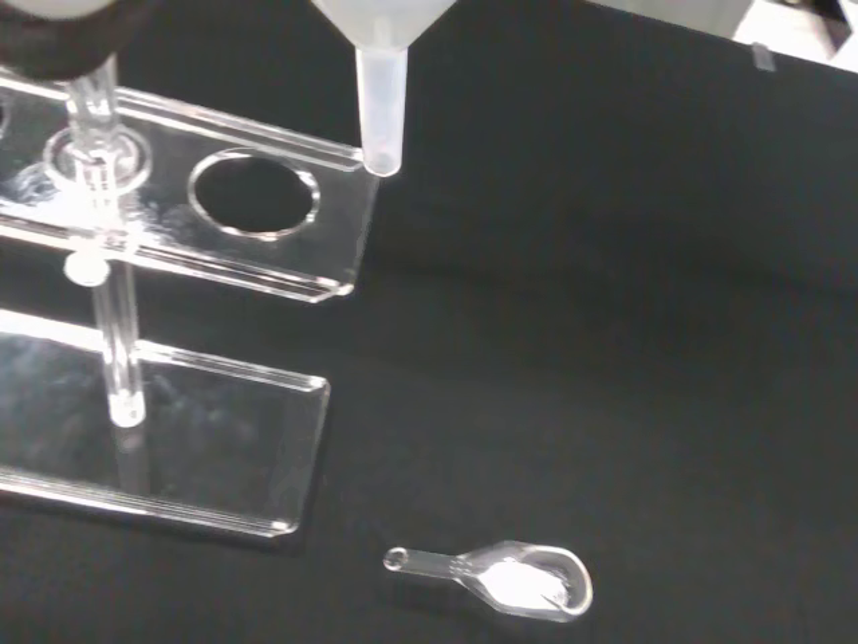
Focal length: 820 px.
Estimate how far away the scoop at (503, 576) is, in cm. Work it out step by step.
True size ≈ 10.9 cm
Edge pixels: (383, 558), (593, 590)
Size in the image = √((593 - 383)² + (590 - 558)²) = 212 px
Depth = focal length · true size / size in the image = 820 · 10.9 / 212 = 42.2 cm
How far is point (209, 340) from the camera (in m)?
0.478
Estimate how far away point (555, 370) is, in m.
0.522
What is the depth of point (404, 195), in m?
0.590
